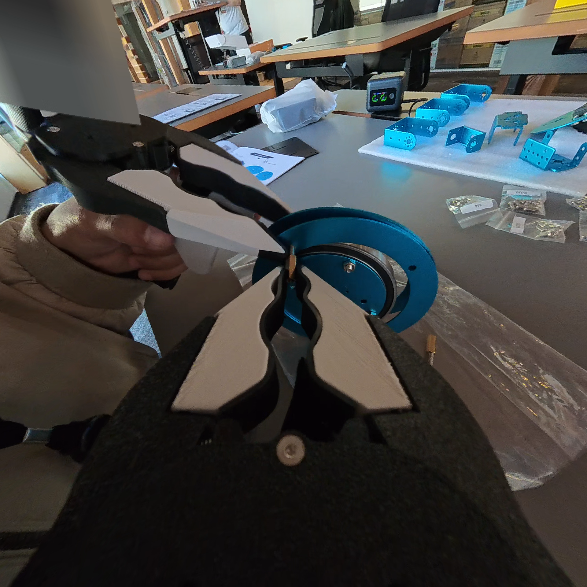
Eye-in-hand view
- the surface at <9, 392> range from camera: 6.1in
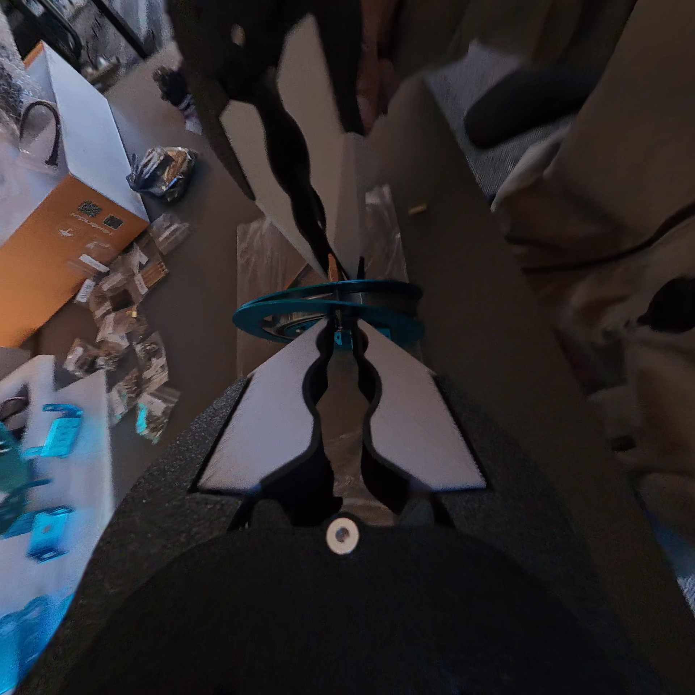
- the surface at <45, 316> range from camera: 15.9in
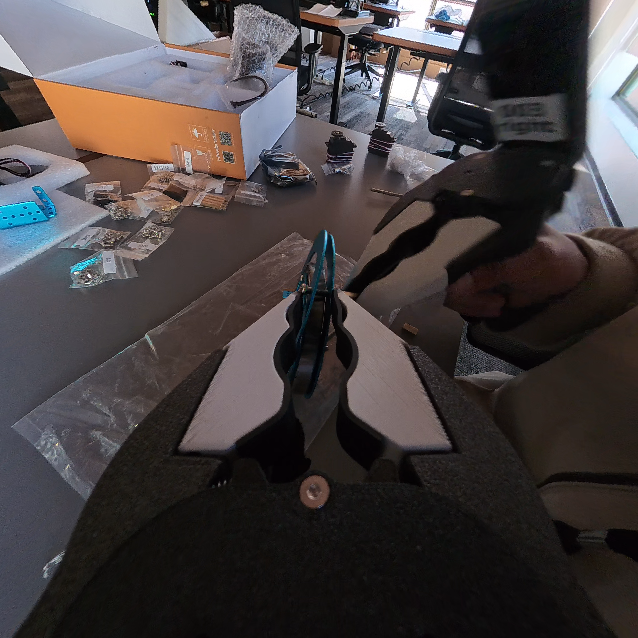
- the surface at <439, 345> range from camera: 10.8in
